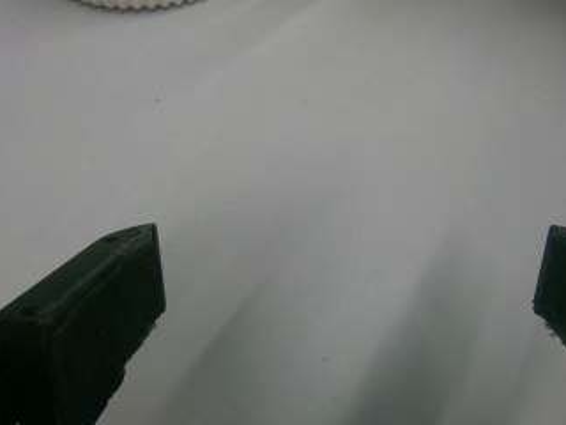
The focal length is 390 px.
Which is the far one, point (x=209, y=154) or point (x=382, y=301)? point (x=209, y=154)
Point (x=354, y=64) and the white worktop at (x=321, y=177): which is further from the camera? point (x=354, y=64)
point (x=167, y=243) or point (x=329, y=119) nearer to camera point (x=167, y=243)
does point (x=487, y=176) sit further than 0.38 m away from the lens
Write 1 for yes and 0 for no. 0
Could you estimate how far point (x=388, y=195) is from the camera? about 0.151 m
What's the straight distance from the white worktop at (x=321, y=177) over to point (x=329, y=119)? about 0.034 m
